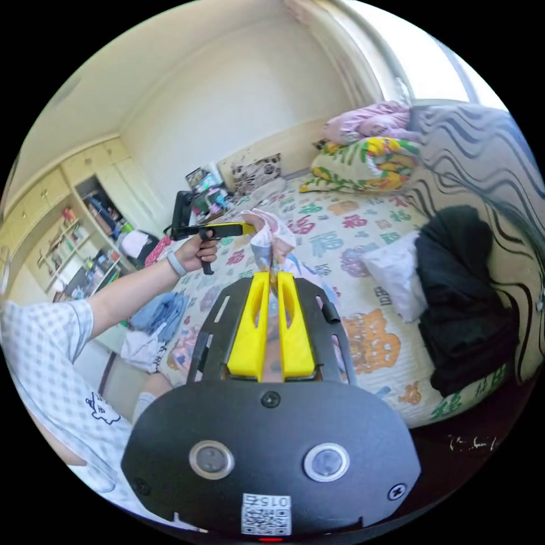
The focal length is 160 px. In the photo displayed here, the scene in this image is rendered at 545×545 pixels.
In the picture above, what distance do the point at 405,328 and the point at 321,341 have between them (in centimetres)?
38.4

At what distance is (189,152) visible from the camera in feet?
5.11

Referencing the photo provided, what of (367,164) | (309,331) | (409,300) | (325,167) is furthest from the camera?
(325,167)

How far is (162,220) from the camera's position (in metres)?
2.03

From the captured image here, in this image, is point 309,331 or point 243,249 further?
point 243,249

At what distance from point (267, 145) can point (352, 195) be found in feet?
4.21

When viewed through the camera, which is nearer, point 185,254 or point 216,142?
point 185,254

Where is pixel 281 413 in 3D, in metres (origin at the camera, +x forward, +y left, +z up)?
(0.040, -0.002, -0.043)

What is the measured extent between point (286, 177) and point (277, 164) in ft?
0.62

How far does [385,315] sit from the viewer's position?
1.124 ft

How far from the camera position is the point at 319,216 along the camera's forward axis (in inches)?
31.50

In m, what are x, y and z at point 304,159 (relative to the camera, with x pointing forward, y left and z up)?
(1.499, -0.348, 1.314)

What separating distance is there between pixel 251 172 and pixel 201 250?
1537 mm

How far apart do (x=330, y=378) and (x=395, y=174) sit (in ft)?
3.37

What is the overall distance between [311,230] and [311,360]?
72.9 cm

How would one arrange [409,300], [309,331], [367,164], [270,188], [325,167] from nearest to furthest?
[309,331] → [409,300] → [367,164] → [325,167] → [270,188]

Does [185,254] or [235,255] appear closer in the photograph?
[185,254]

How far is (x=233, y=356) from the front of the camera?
0.205 ft

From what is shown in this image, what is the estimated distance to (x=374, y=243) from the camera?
0.52 meters

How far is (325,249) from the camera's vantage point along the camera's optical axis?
59.8 centimetres

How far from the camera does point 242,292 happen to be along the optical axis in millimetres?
97

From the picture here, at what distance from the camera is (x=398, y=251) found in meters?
0.35

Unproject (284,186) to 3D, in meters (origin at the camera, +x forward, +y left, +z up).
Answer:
(1.374, -0.104, 0.848)
